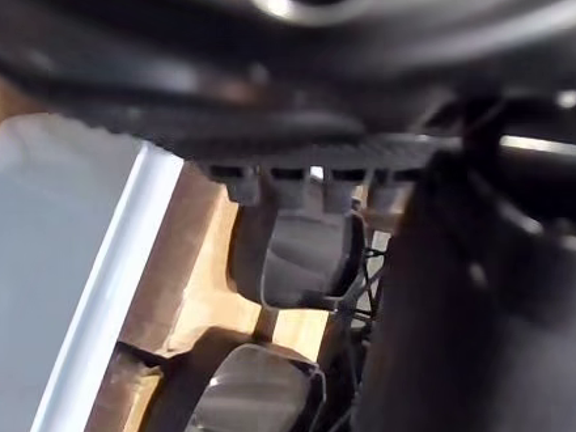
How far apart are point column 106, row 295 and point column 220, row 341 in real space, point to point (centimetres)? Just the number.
10.9
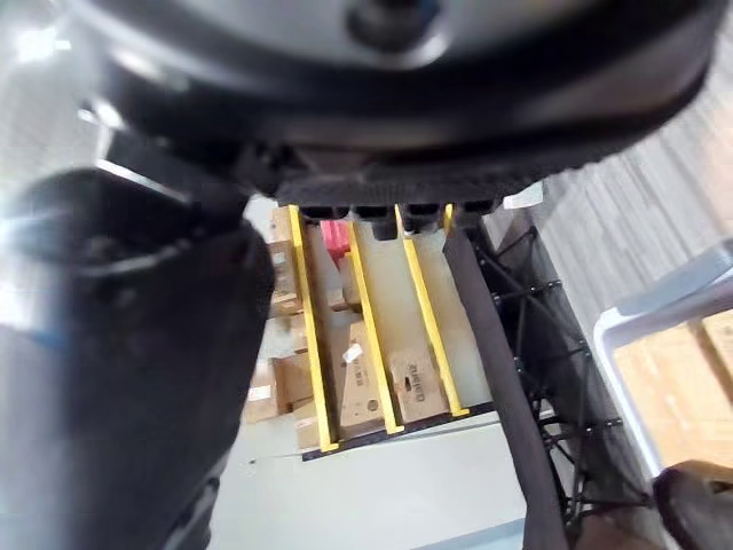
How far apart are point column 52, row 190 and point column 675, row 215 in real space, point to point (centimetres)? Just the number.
135.6
